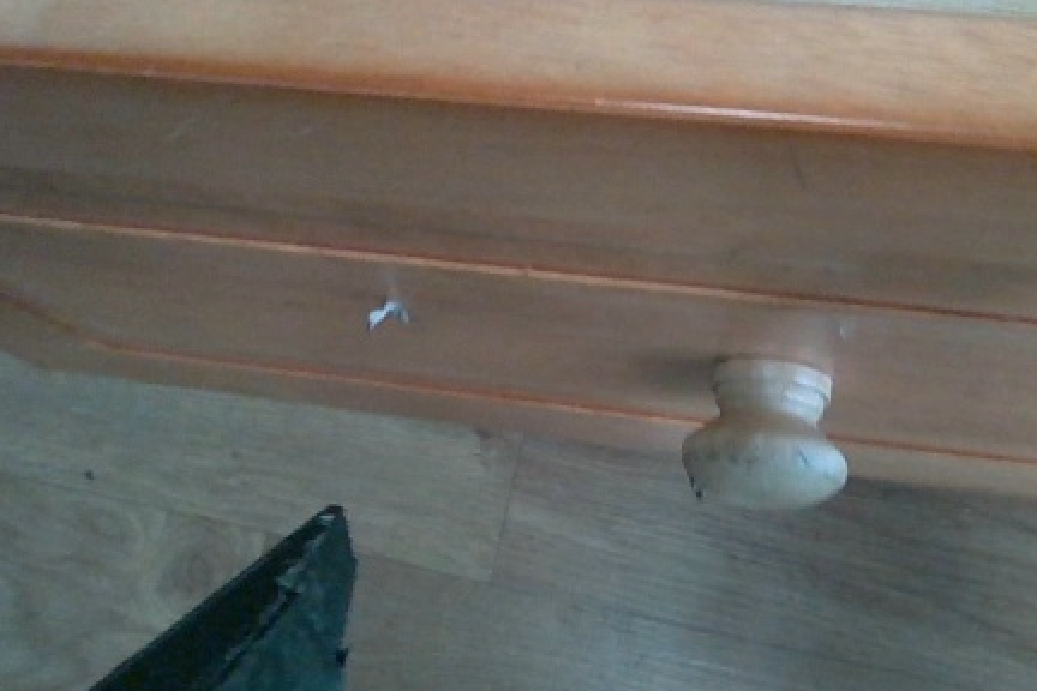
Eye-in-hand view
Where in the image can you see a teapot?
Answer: not in the image
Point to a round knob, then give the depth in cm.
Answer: (766,437), 13.5cm
